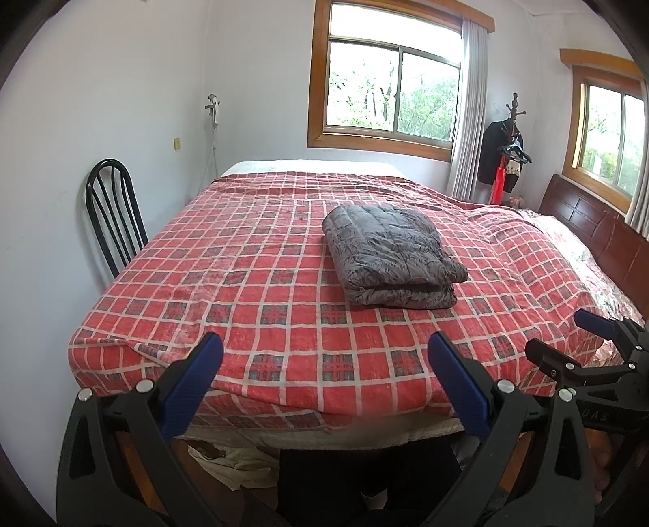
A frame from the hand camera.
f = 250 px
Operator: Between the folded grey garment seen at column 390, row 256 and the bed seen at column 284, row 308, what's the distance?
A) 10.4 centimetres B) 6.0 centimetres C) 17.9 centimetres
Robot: C
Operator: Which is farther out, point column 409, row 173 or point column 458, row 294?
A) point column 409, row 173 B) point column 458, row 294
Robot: A
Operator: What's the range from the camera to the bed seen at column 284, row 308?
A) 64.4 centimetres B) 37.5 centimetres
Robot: B
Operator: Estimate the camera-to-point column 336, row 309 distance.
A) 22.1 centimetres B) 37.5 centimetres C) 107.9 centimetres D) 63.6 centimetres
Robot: B
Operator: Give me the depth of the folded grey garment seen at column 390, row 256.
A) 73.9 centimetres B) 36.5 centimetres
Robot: B
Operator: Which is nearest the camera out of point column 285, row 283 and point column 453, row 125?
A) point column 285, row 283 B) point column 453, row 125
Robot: A
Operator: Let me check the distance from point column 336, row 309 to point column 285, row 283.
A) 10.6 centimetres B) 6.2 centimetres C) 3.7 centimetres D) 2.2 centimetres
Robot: A
